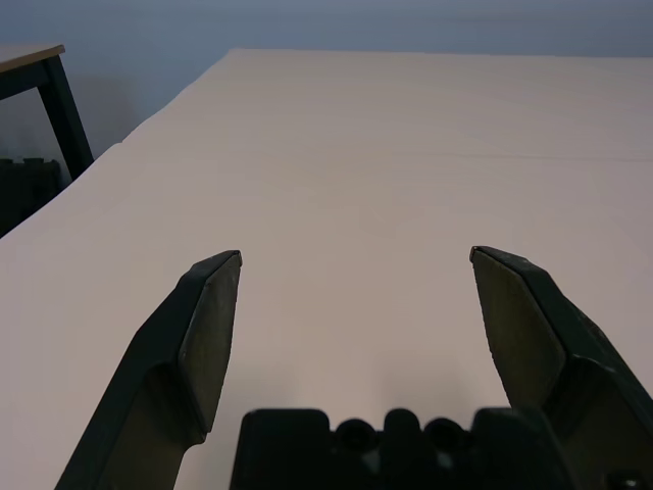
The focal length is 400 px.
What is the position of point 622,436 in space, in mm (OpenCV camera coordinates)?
(54, 35, 73)

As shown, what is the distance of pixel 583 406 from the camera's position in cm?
8.3

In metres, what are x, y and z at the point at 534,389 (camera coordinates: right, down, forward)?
(0.048, 0.033, 0.092)

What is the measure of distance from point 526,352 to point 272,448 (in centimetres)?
6.6

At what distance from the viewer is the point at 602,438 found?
0.255 ft

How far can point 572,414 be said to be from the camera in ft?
0.278

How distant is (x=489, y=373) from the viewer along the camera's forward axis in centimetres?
18.3

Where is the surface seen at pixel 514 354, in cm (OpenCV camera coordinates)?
(4.8, 2.7, 10.3)

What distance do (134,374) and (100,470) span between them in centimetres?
1.5

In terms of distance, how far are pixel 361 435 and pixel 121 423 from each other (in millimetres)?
38

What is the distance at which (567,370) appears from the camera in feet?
0.271

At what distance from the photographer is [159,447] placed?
73 mm

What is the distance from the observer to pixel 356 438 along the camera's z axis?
66mm

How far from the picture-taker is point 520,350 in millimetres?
99

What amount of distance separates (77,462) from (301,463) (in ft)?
0.108

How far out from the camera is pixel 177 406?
7.7 centimetres
